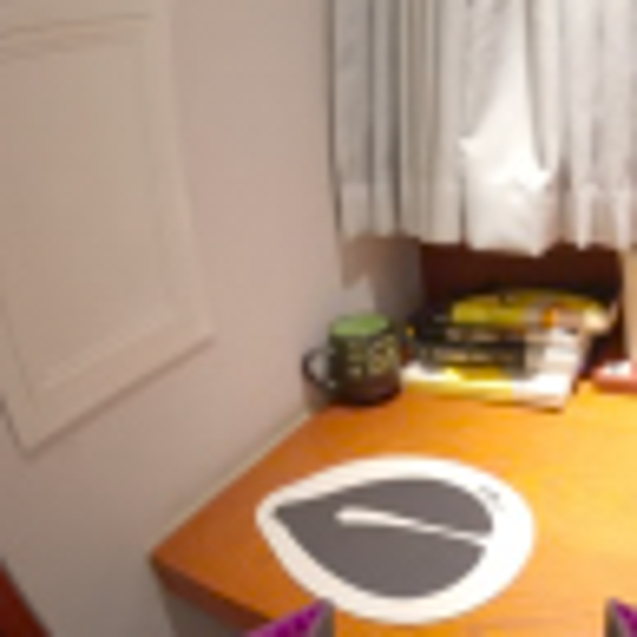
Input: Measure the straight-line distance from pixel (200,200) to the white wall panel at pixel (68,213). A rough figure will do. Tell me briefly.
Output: That's roughly 16 centimeters.
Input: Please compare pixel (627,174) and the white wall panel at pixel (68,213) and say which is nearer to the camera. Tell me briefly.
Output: That's the white wall panel at pixel (68,213).
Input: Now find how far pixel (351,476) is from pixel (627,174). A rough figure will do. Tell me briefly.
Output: About 44 centimeters apart.
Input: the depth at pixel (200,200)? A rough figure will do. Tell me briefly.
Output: The depth is 56 centimeters.
